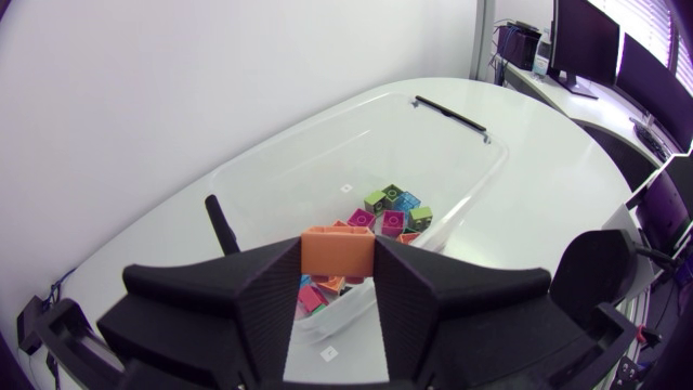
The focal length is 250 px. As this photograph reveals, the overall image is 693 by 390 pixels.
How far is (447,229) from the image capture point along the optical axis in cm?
17.1

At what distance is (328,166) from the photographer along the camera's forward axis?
0.314m

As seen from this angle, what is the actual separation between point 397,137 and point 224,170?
24.4 cm

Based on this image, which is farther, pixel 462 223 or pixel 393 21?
pixel 393 21

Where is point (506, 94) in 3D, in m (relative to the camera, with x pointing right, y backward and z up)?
(0.618, -0.703, 0.298)

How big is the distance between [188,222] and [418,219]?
0.416 metres

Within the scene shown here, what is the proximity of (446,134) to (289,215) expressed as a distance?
22.5cm

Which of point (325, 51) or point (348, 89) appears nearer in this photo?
point (325, 51)

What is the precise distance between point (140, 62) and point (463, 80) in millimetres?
991

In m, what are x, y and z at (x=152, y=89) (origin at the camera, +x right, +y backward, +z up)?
(-0.358, -0.356, 0.170)

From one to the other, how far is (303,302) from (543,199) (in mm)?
478

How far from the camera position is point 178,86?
0.394 metres

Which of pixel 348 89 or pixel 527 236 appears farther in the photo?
pixel 348 89

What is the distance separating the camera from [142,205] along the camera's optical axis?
0.436 meters

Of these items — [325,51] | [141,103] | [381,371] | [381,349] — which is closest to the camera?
[381,371]

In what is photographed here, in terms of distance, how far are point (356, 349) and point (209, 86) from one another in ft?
1.744

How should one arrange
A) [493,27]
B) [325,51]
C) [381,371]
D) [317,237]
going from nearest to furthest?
[317,237]
[381,371]
[325,51]
[493,27]

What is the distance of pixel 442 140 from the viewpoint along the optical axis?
0.293 meters

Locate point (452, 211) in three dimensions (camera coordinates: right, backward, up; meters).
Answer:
(0.088, -0.170, -0.026)

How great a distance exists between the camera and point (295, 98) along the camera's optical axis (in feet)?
1.988

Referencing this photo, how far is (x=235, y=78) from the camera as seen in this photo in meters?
0.473

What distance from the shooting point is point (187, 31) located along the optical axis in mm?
350

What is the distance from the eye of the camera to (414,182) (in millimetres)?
375
